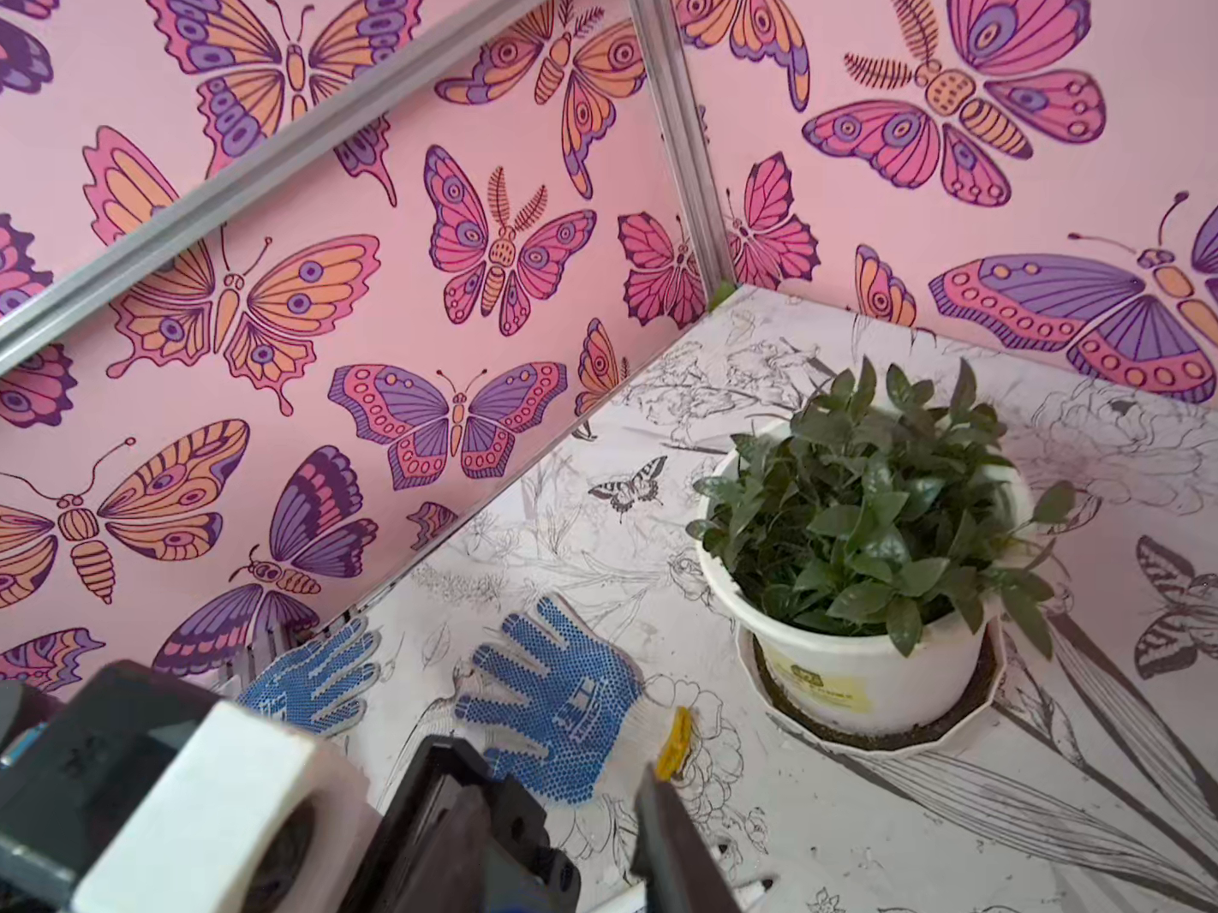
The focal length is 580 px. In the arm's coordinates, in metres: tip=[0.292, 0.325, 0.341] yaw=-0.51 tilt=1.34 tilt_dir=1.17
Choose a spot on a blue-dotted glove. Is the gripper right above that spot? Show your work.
Blue-dotted glove: at (571, 675)
Going straight down, the gripper lands: below the picture
Offset right in the picture ≈ -0.125 m
Offset up in the picture ≈ 0.233 m
Picture right, in the arm's axes = (cos(yaw), sin(yaw)) = (cos(-0.51), sin(-0.51)) = (0.873, -0.488)
Picture up, in the arm's axes = (-sin(yaw), cos(yaw)) = (0.488, 0.873)
Move = offset right · picture right + offset up · picture up = -0.125 · (0.873, -0.488) + 0.233 · (0.488, 0.873) = (0.005, 0.264) m
Goal = tip + move = (0.292, 0.325) + (0.005, 0.264) = (0.297, 0.589) m
Distance to move = √(0.005² + 0.264²) = 0.264 m
Lined up (within 0.02 m)? 0.264 ≥ 0.02, so no
